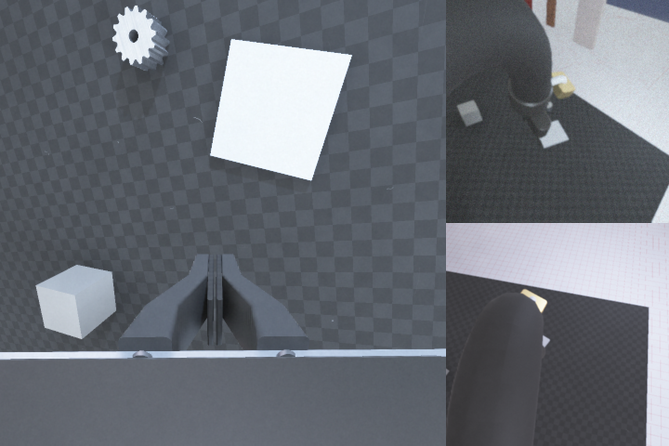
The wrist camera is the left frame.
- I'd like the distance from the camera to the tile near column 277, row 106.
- 18.5 cm
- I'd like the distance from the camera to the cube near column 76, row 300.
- 24.5 cm
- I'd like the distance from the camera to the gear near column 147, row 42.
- 18.8 cm
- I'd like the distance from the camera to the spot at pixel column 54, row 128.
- 25.9 cm
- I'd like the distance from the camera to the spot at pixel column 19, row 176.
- 29.2 cm
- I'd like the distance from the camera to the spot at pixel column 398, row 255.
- 19.1 cm
